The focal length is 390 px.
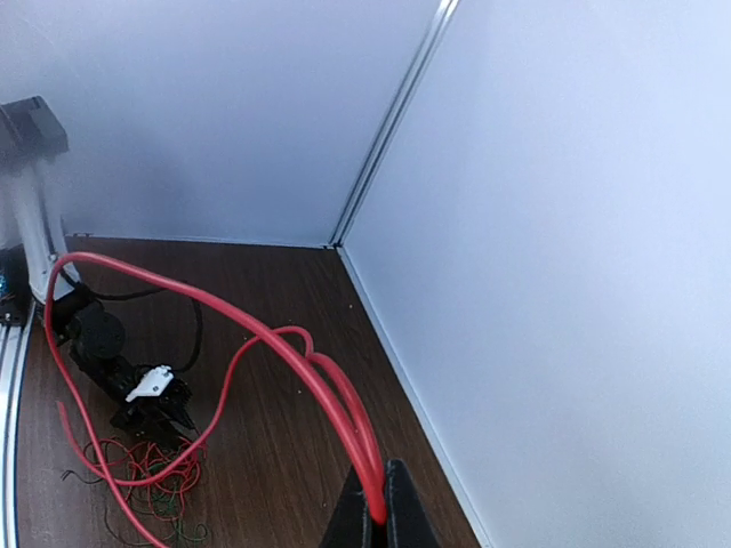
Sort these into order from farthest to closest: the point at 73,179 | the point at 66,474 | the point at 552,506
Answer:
the point at 73,179
the point at 552,506
the point at 66,474

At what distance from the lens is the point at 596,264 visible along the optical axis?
46.3cm

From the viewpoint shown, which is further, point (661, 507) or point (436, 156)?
point (436, 156)

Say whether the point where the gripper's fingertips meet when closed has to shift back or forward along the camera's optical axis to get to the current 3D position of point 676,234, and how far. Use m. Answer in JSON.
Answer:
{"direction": "forward", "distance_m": 0.272}

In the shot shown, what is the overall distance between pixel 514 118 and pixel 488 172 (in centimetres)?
10.7

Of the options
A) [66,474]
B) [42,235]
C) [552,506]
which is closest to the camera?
[42,235]

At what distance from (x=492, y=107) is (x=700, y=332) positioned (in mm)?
491

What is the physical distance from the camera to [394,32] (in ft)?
2.337

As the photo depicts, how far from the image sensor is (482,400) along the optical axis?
0.622m

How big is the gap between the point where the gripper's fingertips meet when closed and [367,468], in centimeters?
1.8

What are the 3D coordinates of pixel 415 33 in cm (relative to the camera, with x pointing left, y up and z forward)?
(-9.5, 51.5, 72.7)

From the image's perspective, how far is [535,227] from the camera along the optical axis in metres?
0.552

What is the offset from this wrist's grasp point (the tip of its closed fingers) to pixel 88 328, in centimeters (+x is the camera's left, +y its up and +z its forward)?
(32.5, -1.0, 26.7)

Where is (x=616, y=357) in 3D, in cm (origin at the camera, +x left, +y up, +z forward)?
(-32.1, -11.3, 43.0)

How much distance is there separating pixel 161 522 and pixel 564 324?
628mm

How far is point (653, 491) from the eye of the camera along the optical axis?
35.0cm

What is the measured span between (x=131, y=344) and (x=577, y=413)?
2.353 feet

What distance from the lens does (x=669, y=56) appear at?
34.3 cm

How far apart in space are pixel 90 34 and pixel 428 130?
700 millimetres

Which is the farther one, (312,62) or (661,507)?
(312,62)

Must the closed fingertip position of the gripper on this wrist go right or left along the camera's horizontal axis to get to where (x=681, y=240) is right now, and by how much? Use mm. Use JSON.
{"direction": "right", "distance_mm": 370}

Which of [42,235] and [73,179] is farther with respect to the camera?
[73,179]

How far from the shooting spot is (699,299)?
0.337m

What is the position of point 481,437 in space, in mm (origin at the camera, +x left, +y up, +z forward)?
(-192, -289, 616)

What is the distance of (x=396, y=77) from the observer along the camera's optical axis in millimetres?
794

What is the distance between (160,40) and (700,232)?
2.884 feet

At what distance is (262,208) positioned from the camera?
91.4 centimetres
